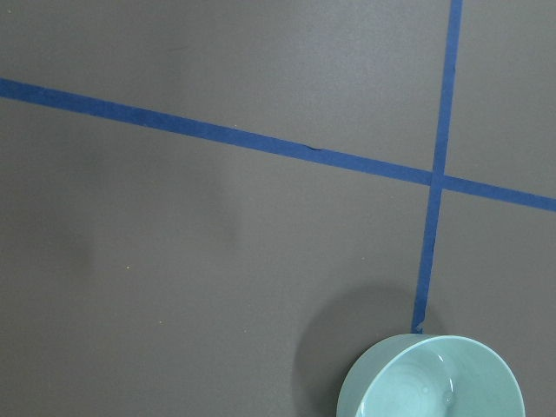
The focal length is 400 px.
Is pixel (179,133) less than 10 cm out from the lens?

no

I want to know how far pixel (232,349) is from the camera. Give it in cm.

The distance between the lens and pixel (232,349) is 25.0 cm.

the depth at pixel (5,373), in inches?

The z-distance from the camera to pixel (5,373) is 8.6 in.

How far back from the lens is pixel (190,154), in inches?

Measured from the camera, pixel (190,154) is 9.6 in away.

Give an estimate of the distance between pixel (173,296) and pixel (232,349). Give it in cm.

A string stretched from pixel (173,296) to pixel (232,349) would measure 5.0 cm.

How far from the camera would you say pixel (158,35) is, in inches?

Looking through the camera, pixel (158,35) is about 9.4 in away.

